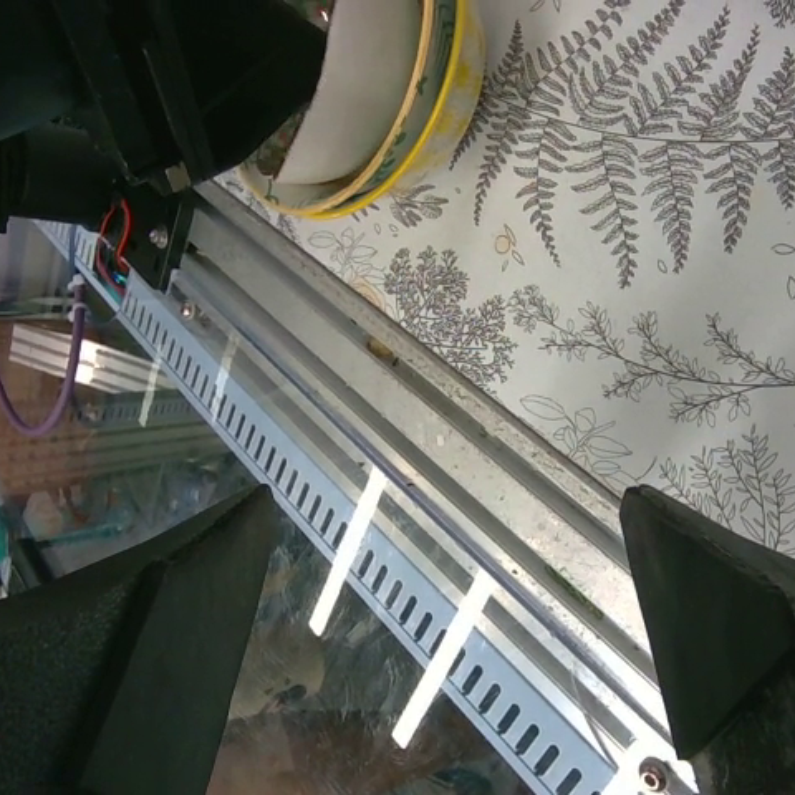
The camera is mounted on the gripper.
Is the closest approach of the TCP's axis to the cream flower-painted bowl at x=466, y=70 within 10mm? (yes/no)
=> no
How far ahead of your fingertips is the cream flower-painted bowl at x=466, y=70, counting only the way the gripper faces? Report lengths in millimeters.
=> about 150mm
